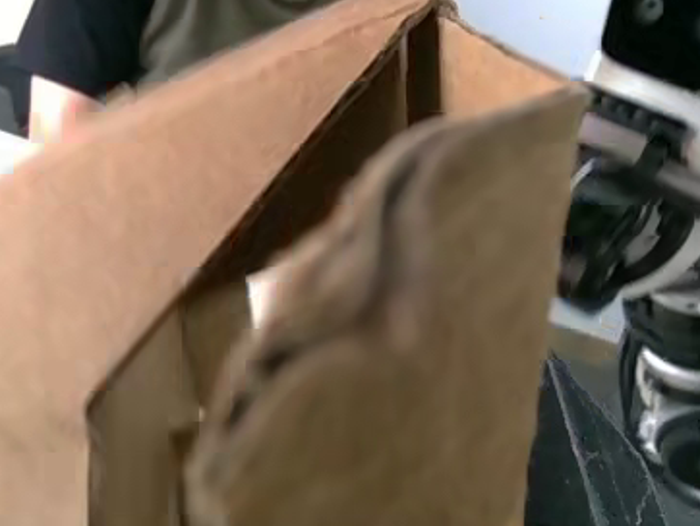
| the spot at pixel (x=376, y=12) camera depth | 62 mm. |
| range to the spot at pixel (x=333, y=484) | 52 mm. |
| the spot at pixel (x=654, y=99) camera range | 220 mm. |
